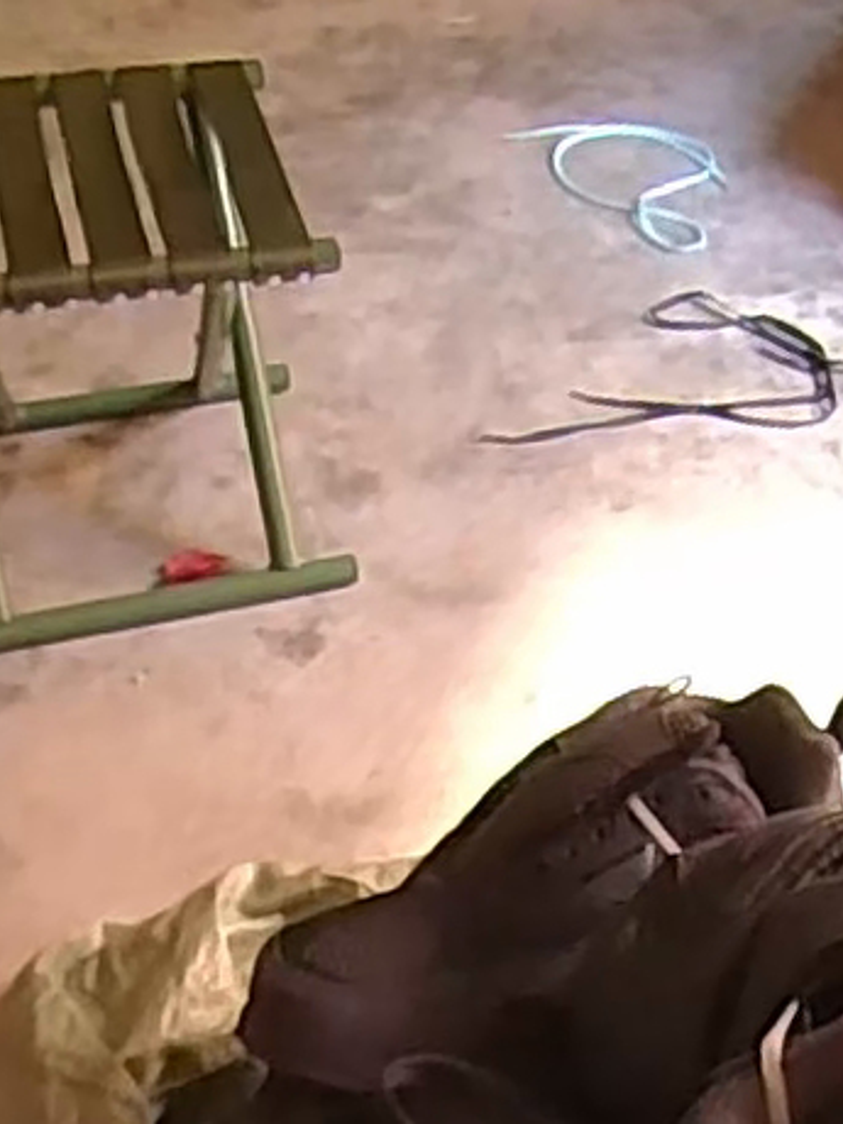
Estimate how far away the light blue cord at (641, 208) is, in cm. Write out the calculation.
Edges: (514, 131), (704, 249)
Actual size: about 24.0 cm
Size in the image = sqrt((704 - 514)^2 + (249 - 131)^2) = 224 px
Focal length: about 1510 px
Depth = focal length * actual size / size in the image = 1510 * 24.0 / 224 = 161.8 cm
